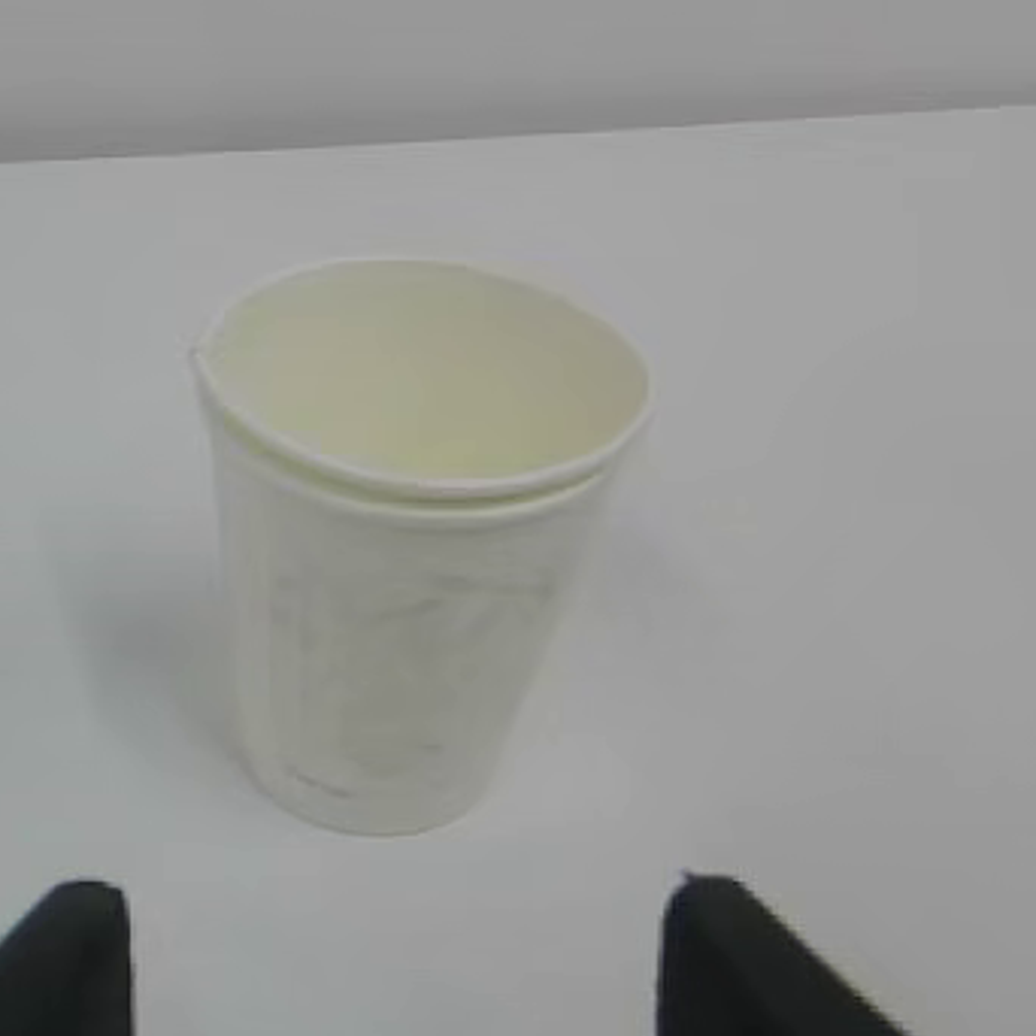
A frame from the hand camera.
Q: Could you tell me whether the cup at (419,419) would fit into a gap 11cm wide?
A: yes
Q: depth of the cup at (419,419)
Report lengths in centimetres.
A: 26.8cm
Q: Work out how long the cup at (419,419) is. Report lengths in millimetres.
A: 101mm
